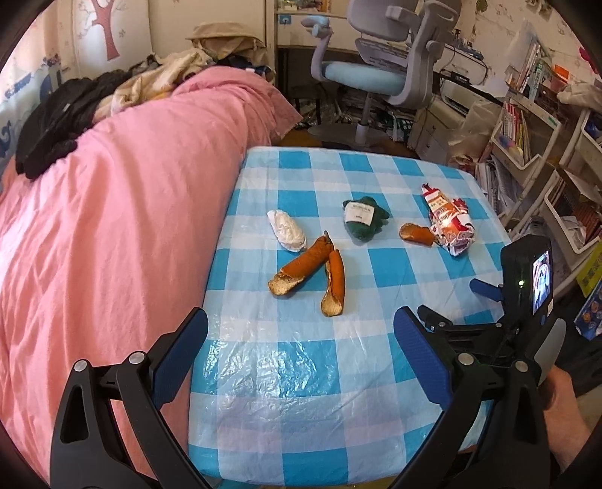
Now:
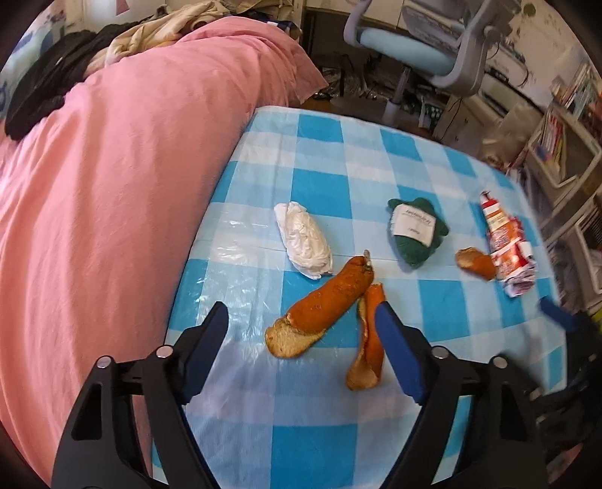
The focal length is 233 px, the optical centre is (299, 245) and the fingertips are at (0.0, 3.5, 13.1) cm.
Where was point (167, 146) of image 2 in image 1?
[193, 180]
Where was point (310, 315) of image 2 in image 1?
[293, 267]
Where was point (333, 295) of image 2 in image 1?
[306, 256]
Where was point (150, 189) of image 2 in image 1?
[189, 206]
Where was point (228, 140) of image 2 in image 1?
[232, 174]
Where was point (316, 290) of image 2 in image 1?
[297, 257]
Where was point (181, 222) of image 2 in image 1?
[210, 226]
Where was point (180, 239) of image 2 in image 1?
[210, 237]
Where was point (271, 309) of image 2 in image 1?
[271, 271]
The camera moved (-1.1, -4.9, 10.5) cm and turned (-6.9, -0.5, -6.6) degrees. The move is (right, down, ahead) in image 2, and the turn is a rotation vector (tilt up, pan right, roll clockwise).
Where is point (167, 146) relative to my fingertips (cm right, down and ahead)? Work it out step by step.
In image 1: (193, 180)
Lens distortion: too large to triangulate
Depth by eye ≈ 16.9 cm
Right of the camera ≈ -11.8 cm
Down from the camera ≈ -8.8 cm
Offset = (right, down, depth) - fingertips = (-11.8, -8.8, 16.9) - (0.0, 3.5, 13.1) = (-11.8, -12.3, 3.8) cm
Between the fingers? no
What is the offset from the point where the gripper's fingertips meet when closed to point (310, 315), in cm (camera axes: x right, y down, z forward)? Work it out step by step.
In image 1: (293, 267)
Lens distortion: small
With the camera's turn undone = (293, 267) rotated by (6.9, 0.5, 6.6) degrees = (294, 238)
Parallax in y = 238 - 315 = -77 px
Pixels from centre = 238 - 245 = -7 px
Depth = (focal length × move down - pixels from centre × move ahead) / parallax = (233 × (-4.9) - (-7) × 10.5) / (-77) = (-1141.7 - (-73.5)) / (-77) = -1068.2 / (-77) = 13.9 cm
Right of the camera ≈ 0.7 cm
Down from the camera ≈ 4.4 cm
Offset = (right, down, depth) - fingertips = (0.7, 4.4, 13.9) - (0.0, 3.5, 13.1) = (0.7, 0.9, 0.8) cm
Between the fingers? maybe
